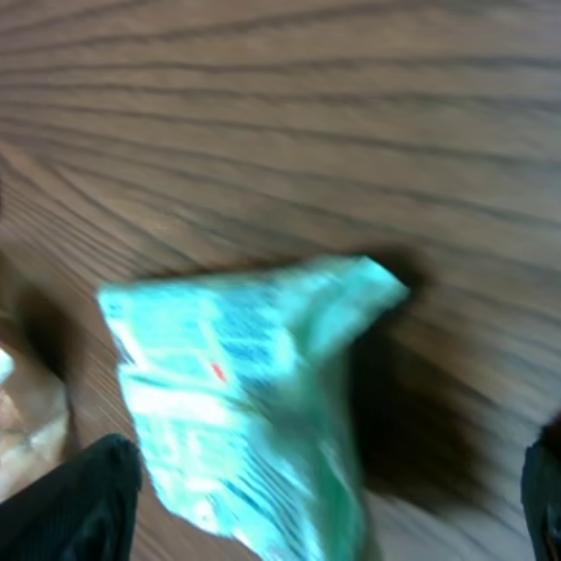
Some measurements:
What move do the gripper fingers need, in their own frame, to reach the packet at pixel (231, 340) (cm)? Just the number. Positive means left and up and forward. 2.6, 0.9, 2.9
